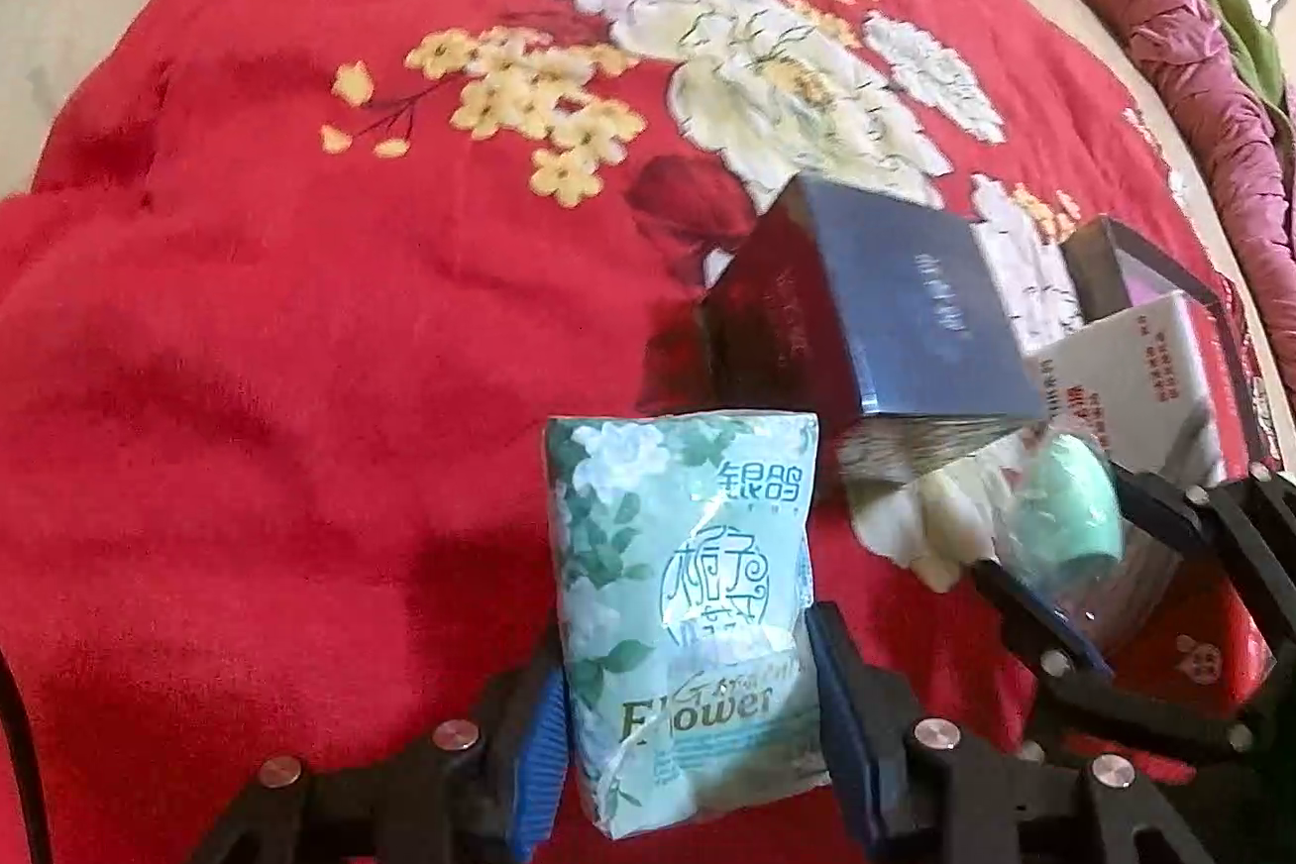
- Planning a pinch grasp: is the pale green tissue pack @ [681, 553] narrower than the 8 centimetres finger gap?
- yes
- How far does the camera sit from the dark blue box @ [856, 311]?
- 14.2 centimetres
- Which of the pale green tissue pack @ [681, 553] and the red floral blanket @ [405, 181] is at the greater distance from the camera?
- the red floral blanket
